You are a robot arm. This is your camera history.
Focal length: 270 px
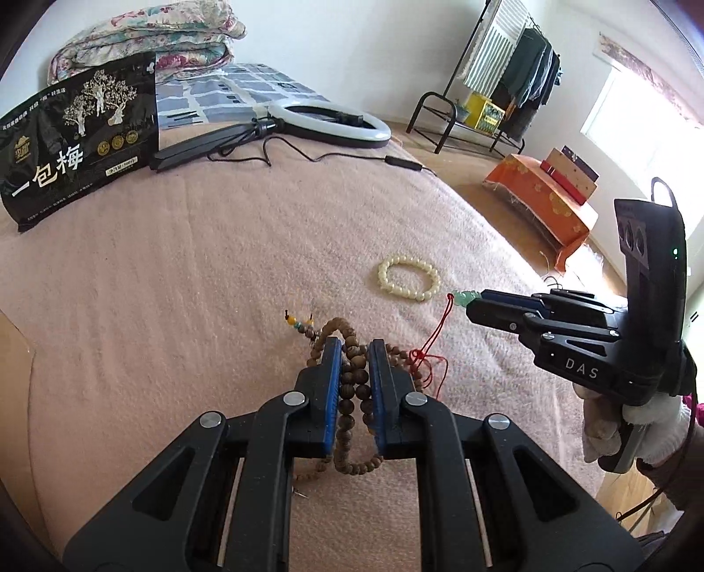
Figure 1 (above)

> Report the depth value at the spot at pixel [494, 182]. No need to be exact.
about 146cm
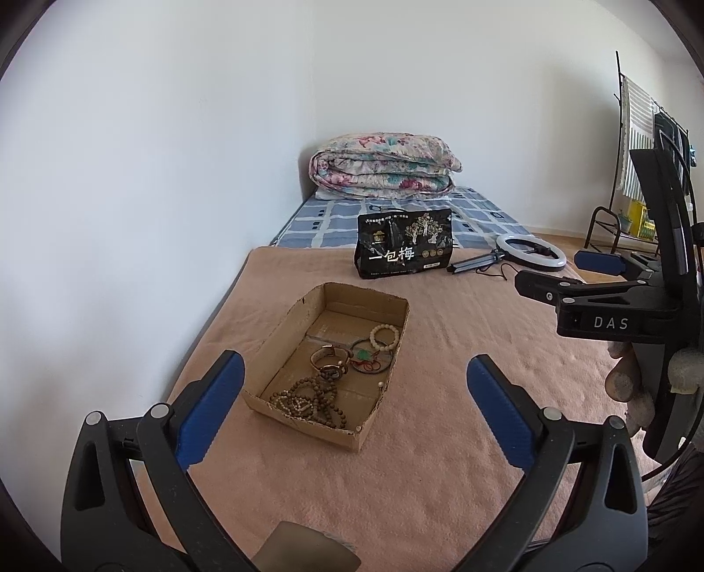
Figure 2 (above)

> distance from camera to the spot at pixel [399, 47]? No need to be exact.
about 123cm
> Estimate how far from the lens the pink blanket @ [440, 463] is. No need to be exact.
about 26cm
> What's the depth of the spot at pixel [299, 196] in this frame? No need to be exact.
about 126cm
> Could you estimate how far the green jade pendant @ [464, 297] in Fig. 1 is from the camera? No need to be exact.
about 19cm
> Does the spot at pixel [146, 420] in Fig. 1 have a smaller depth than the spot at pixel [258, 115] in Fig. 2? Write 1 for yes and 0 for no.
1
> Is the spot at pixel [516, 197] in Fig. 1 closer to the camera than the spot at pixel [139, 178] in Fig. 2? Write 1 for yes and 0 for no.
0
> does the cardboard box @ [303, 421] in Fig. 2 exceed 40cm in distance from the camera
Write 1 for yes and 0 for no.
0
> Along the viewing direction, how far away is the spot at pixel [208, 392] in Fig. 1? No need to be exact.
about 14cm
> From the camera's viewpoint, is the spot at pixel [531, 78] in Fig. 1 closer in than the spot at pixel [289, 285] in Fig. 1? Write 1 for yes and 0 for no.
0
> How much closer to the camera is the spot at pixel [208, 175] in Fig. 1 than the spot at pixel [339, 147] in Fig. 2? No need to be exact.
88cm
